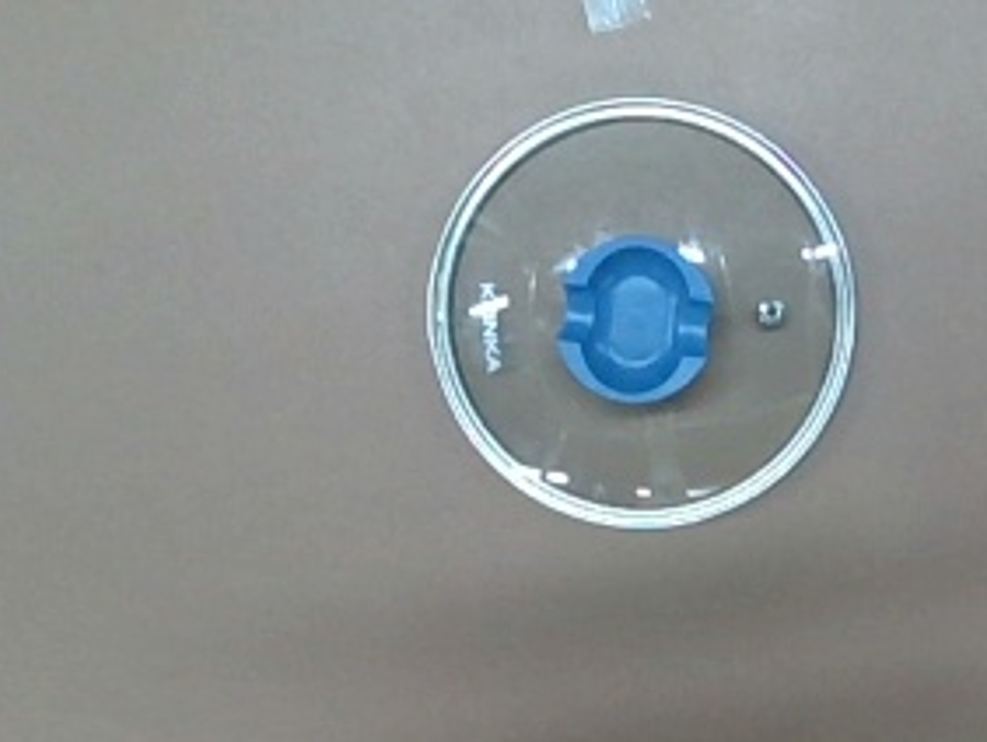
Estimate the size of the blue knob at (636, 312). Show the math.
Physical size ≈ 6.0 cm
Opposite edges: (628, 404), (643, 240)
Size in the image = √((643 − 628)² + (404 − 240)²) = 165 px
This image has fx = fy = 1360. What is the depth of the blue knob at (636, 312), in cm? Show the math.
Depth = focal length × physical size / size in the image = 1360 × 6.0 / 165 = 49.5 cm
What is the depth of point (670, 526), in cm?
55.9
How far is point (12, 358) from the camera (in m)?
0.56
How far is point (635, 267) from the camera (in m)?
0.50
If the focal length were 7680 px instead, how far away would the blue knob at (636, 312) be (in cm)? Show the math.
Depth = focal length × physical size / size in the image = 7680 × 6.0 / 165 = 279.3 cm
